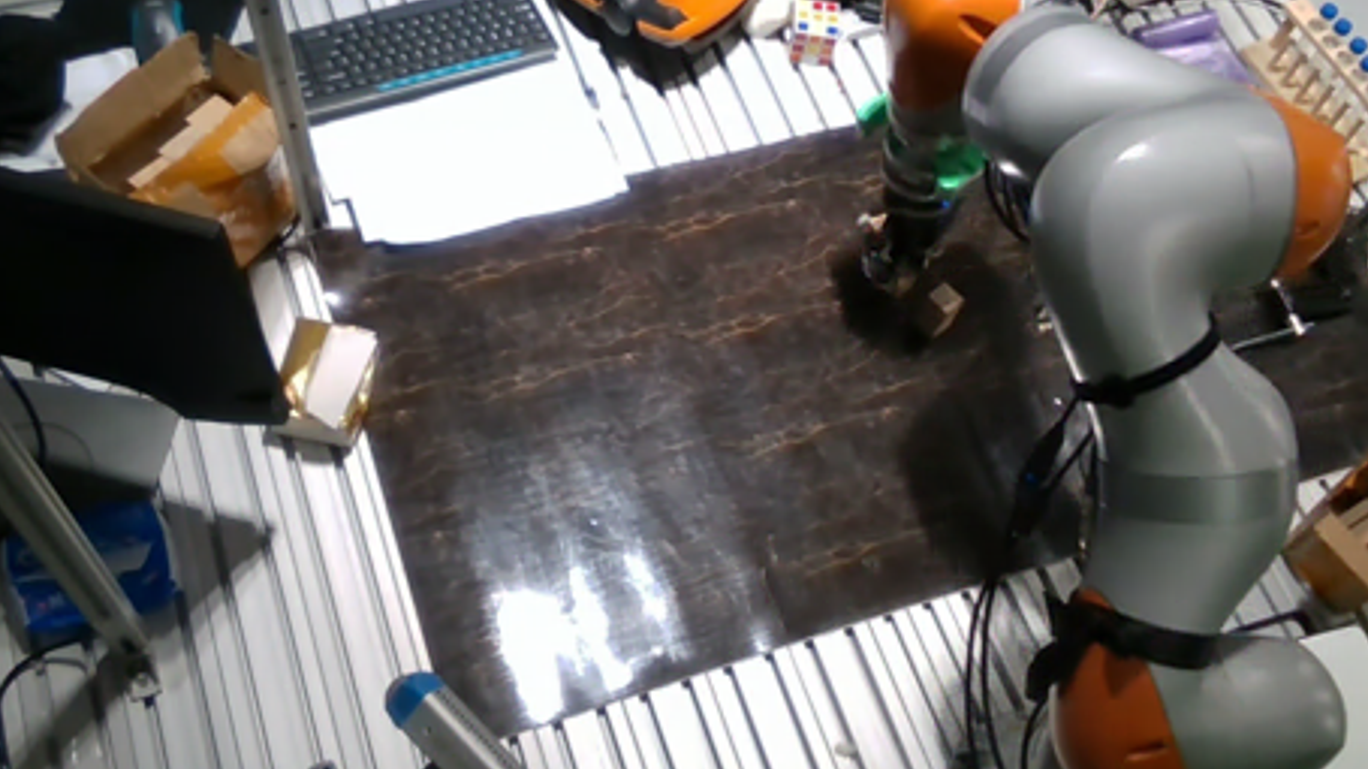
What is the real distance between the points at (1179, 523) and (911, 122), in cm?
53.8
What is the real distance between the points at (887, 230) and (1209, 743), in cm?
69.0
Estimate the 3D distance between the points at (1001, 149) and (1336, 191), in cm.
25.9
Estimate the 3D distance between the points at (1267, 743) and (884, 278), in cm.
71.8
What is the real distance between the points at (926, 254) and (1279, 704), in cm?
72.7
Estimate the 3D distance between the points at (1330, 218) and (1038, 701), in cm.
39.9
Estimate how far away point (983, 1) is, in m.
1.192
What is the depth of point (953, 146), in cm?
133.9
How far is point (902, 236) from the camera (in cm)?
148.4
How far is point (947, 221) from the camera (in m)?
1.539
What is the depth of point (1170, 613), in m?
0.947
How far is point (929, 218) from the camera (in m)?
1.444
